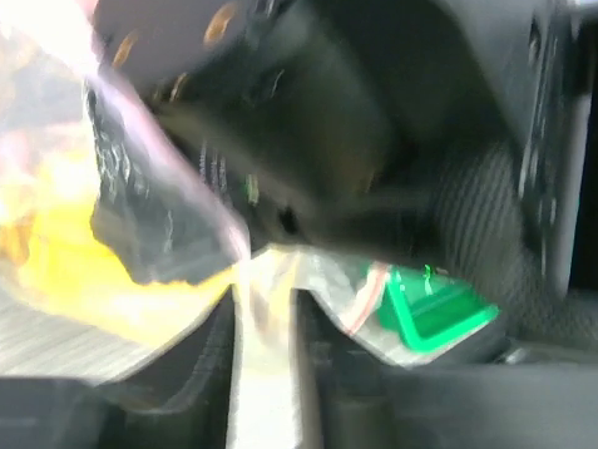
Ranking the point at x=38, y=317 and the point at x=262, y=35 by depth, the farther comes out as the point at x=38, y=317.
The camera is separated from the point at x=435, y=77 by 0.08 m.
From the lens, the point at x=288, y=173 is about 0.10 m away.
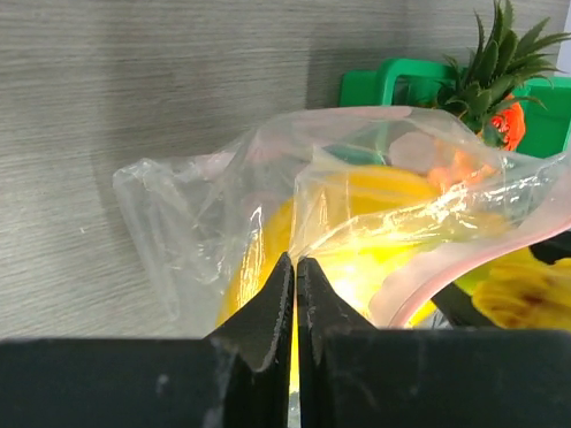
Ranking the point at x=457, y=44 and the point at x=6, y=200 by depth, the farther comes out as the point at x=457, y=44.
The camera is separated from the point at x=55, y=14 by 0.25 m.
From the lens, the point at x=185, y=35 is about 0.29 m away.
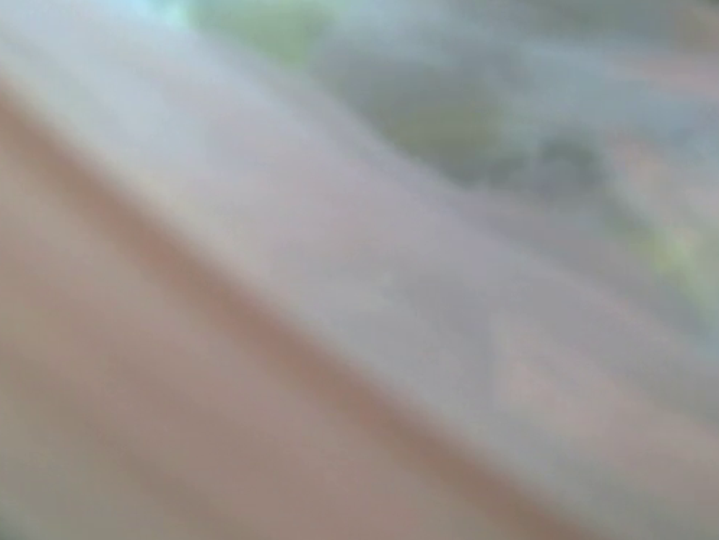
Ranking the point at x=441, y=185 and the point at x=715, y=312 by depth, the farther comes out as the point at x=715, y=312.
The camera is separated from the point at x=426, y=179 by 0.15 m.
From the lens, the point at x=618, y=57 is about 0.22 m away.
